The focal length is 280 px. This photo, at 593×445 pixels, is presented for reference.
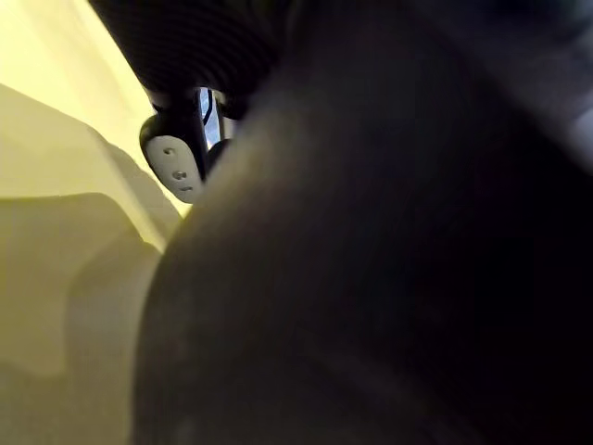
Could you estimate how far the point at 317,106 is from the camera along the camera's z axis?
72 mm

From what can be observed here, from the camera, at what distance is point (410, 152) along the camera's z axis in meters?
0.069

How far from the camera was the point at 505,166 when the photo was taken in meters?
0.065

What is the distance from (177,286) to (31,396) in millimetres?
74

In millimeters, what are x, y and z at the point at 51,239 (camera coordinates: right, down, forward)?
(-91, 3, 101)

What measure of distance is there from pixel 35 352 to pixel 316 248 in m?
0.127

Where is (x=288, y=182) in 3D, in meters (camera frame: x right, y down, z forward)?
(-0.004, -0.013, 0.075)

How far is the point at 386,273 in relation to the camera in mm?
64

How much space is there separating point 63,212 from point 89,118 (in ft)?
0.130

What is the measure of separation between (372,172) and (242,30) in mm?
47

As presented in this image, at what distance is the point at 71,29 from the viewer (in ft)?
0.342

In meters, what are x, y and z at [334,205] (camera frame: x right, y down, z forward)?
(0.007, -0.006, 0.067)

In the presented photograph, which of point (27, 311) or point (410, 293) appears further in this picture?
point (27, 311)

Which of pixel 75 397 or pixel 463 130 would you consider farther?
pixel 75 397

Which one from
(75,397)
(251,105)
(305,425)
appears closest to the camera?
(305,425)

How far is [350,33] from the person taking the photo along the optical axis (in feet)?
0.200

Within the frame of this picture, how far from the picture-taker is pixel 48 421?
10.3cm

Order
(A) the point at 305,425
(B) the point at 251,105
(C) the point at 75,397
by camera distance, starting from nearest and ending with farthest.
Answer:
(A) the point at 305,425, (B) the point at 251,105, (C) the point at 75,397

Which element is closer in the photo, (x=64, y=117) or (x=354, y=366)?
(x=354, y=366)

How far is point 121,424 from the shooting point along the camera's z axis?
0.104 meters

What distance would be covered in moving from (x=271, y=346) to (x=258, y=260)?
2.1cm

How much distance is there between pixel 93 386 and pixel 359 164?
13.7 centimetres

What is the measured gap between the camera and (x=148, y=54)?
7.0 cm
